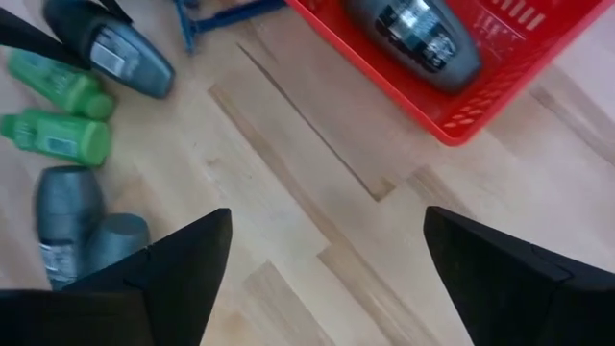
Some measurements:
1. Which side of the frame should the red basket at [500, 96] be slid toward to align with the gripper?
Left
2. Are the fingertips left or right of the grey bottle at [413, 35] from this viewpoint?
Left
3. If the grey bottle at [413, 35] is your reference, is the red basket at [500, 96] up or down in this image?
Down
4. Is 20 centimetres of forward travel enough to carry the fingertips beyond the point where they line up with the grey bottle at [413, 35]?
Yes
